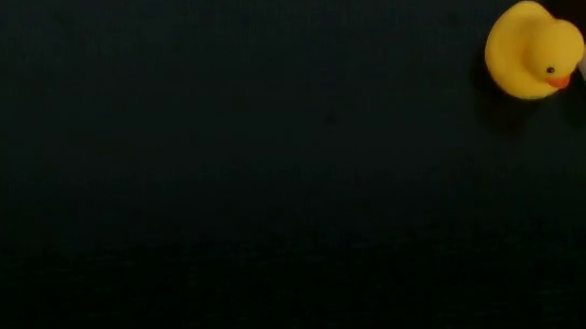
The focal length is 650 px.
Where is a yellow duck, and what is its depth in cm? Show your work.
Location: (530, 37)
Edge pixels: (490, 30), (570, 77)
Size in the image = sqrt((570 - 490)**2 + (77 - 30)**2) = 93 px
Physical size ~ 5.7 cm
Distance from the camera = focal length * physical size / size in the image = 650 * 5.7 / 93 = 39.8 cm
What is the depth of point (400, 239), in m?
0.371
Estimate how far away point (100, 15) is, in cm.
39.6
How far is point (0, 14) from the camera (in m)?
0.392
